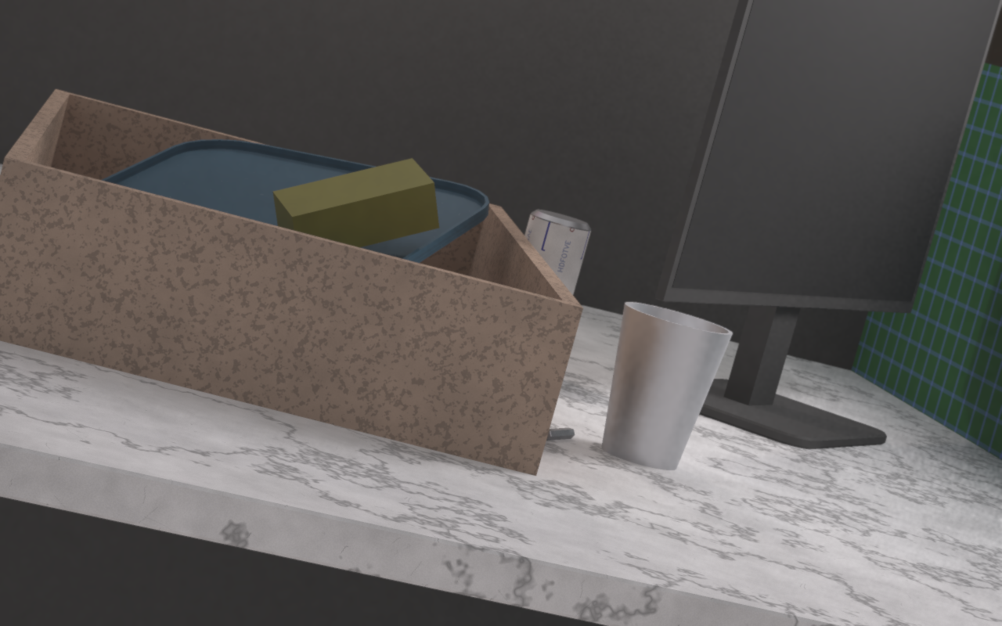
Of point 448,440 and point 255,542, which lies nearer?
point 255,542

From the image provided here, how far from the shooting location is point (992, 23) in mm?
2802

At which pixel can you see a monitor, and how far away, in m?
[821, 181], 2.550 m

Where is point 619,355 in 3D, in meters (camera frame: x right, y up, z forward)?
(0.088, -0.032, 2.181)

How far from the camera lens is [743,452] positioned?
2372 mm

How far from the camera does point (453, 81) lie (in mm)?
3010

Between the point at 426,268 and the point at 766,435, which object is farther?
the point at 766,435

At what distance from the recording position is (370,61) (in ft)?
9.798

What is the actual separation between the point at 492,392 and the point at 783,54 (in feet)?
1.760

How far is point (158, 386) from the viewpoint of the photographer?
1.954m

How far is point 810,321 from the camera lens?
10.325 ft

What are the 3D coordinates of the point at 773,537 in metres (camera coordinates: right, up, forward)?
(0.188, -0.155, 2.025)

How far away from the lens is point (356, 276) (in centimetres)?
197.6

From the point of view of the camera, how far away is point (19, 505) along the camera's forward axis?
298.9 centimetres

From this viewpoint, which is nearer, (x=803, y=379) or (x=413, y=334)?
(x=413, y=334)

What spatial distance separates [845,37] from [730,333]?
1.391 feet

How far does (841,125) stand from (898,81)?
0.113 meters

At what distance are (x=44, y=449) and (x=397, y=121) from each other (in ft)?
4.521
